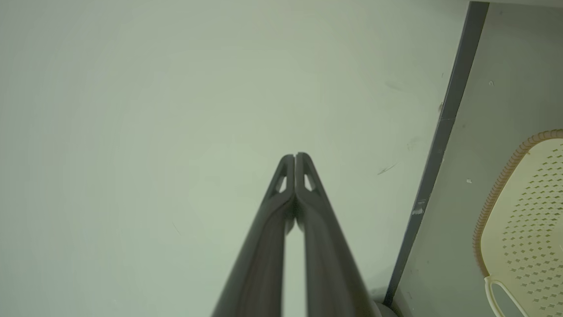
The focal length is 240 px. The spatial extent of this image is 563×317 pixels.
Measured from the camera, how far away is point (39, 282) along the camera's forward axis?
2.162ft

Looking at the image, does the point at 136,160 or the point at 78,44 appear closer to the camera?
the point at 78,44

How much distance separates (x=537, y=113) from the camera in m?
0.384

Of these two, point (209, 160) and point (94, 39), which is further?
point (209, 160)

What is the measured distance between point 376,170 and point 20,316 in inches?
48.29

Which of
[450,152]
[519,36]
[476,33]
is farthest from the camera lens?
[450,152]

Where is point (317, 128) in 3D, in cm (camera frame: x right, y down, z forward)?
(8.4, -7.0, 56.6)

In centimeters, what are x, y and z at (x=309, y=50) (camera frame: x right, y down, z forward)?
(5.6, -20.9, 47.8)

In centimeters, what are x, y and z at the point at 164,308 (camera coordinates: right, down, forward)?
(-41.8, 53.6, 82.7)

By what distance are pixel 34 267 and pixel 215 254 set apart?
49.5 cm

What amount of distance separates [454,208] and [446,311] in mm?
351

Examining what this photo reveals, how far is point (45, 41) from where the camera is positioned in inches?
15.77

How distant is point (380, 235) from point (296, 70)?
619mm

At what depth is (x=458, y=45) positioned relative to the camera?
1.693 feet

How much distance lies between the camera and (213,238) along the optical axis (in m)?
0.697

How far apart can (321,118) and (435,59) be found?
272 millimetres

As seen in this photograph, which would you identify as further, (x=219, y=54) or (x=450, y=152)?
(x=450, y=152)

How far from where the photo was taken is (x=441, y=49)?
515mm

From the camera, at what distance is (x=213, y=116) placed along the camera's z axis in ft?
1.696

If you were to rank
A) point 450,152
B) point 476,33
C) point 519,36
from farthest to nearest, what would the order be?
point 450,152, point 476,33, point 519,36

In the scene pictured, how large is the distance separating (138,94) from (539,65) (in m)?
0.698

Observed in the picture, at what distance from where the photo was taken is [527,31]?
0.380 meters

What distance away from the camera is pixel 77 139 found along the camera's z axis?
49.2 cm
